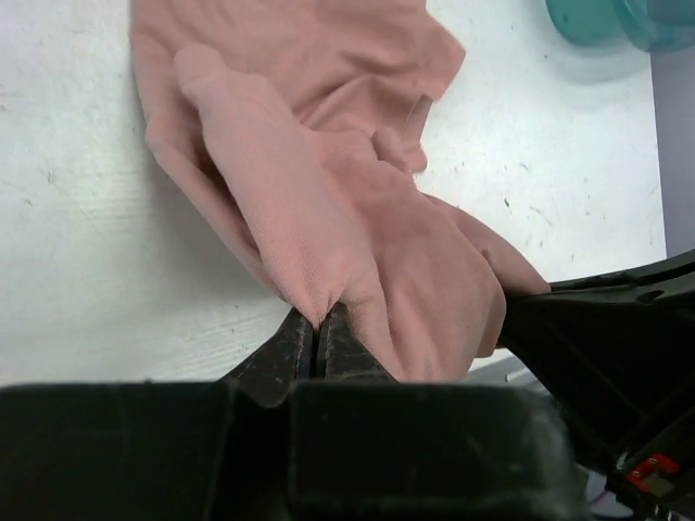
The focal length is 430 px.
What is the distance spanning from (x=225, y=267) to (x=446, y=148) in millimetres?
224

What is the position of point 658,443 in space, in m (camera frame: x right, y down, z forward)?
(0.108, 0.060, 0.142)

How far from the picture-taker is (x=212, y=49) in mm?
268

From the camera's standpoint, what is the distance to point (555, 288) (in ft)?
0.608

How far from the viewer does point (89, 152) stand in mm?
263

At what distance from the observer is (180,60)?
0.249 meters

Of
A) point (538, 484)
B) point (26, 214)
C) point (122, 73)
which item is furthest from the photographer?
point (122, 73)

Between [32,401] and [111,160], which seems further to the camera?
[111,160]

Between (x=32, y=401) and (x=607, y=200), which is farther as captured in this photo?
(x=607, y=200)

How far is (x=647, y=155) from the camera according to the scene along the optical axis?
0.520 meters

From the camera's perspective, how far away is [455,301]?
0.176 metres

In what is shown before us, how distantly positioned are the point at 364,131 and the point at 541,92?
23.3 cm

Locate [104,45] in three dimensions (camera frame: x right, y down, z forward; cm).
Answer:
(-14.8, -13.9, 26.6)

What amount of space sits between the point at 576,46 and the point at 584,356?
0.431m

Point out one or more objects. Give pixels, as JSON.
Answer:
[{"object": "pink shirt", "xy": [326, 195]}]

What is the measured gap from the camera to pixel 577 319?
168 mm

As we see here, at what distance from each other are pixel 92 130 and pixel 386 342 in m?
0.232

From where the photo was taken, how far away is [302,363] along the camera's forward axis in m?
0.093
